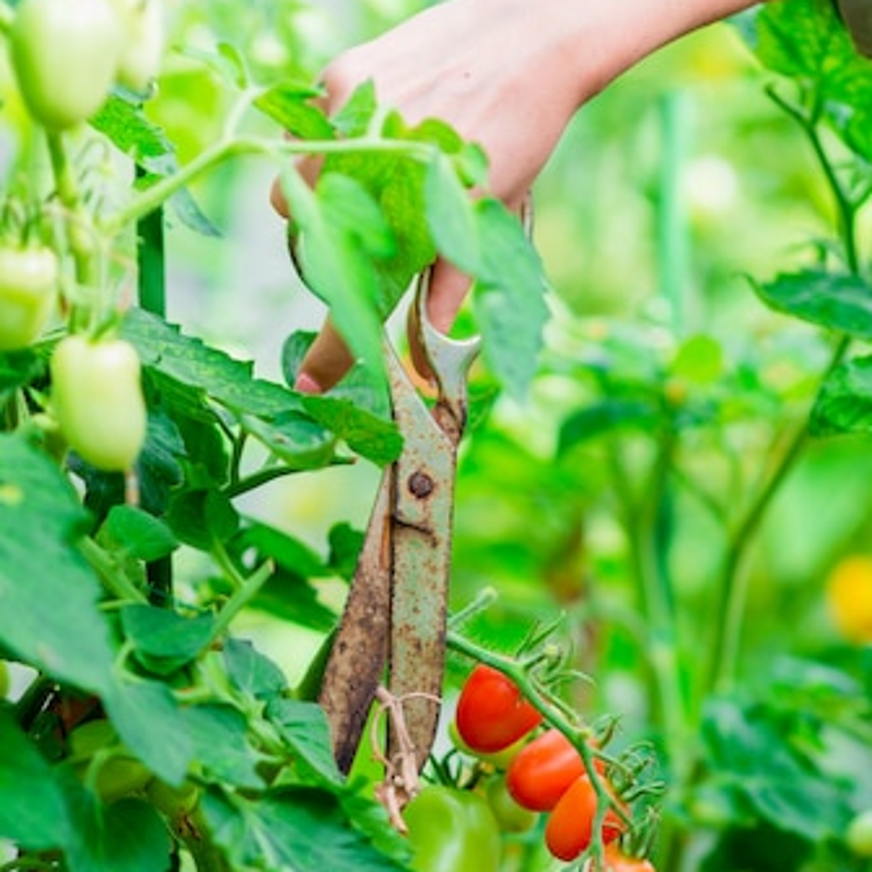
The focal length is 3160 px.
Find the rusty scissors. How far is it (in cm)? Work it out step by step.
Pixel: (403, 564)
Endpoints: (393, 818), (424, 273)
Size in the image = √((424 − 393)² + (818 − 273)²) = 546 px
Real size ≈ 16.5 cm
Depth = focal length × real size / size in the image = 3160 × 16.5 / 546 = 95.5 cm
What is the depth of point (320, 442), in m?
0.924
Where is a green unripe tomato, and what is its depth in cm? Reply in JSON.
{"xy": [452, 855], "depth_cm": 98.1}
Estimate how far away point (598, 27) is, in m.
0.991
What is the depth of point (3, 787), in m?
0.813
